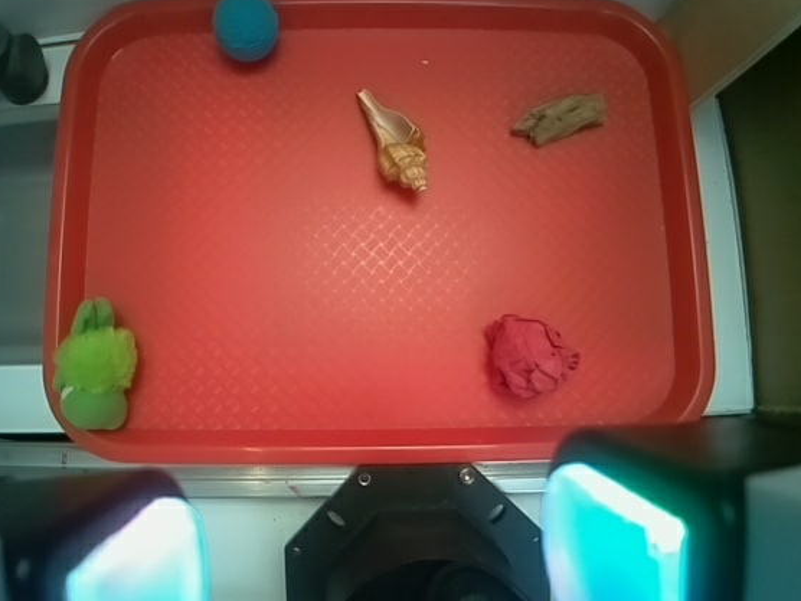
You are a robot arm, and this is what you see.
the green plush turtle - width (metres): 0.045
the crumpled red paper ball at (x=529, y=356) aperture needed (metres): 0.053
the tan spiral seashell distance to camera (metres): 0.283
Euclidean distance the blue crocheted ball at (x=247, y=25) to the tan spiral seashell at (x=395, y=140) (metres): 0.112
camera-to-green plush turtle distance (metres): 0.254
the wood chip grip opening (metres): 0.023
